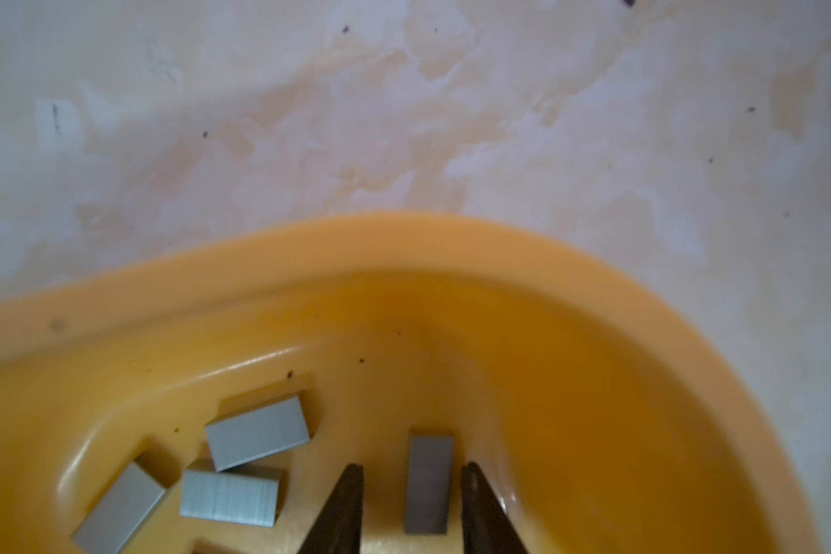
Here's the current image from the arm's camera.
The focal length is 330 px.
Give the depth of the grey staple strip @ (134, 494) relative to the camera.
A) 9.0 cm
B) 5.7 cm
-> A
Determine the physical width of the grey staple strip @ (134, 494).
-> 1.3 cm
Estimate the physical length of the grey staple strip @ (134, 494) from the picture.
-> 2.6 cm
